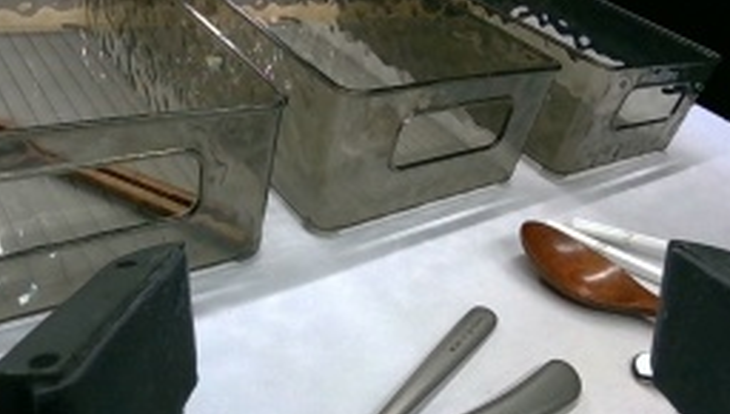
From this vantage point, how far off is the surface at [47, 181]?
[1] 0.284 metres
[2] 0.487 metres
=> [1]
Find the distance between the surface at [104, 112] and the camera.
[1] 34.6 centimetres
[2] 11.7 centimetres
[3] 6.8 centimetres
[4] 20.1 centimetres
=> [1]
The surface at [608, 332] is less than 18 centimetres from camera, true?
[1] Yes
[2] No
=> [2]
